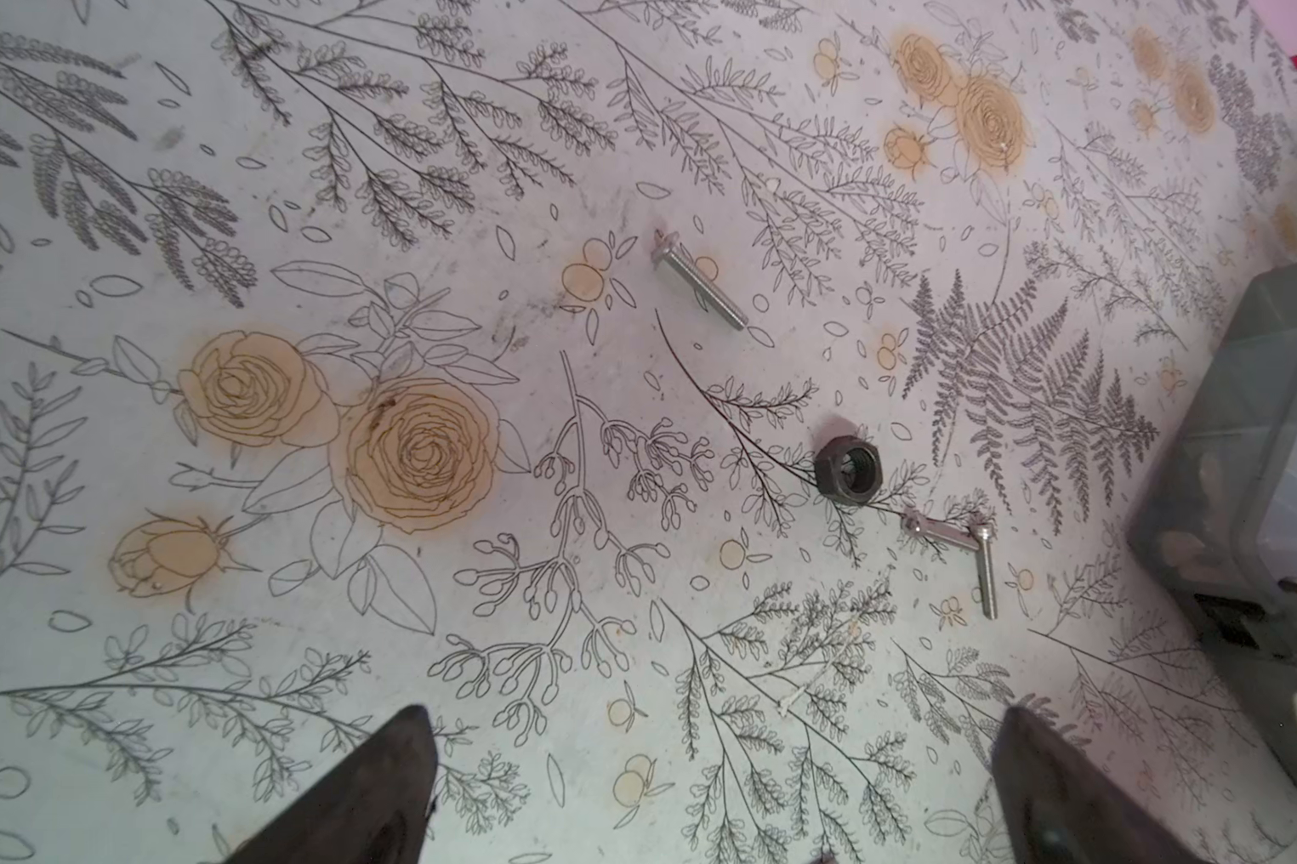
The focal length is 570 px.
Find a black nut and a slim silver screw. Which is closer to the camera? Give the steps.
Black nut: at (845, 462), depth: about 20.4 cm
Slim silver screw: at (669, 252), depth: about 18.2 cm
Comparison: 18.2 < 20.4
Closer: slim silver screw
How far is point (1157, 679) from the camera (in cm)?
25.8
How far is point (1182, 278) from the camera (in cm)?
30.1
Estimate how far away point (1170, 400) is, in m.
0.285
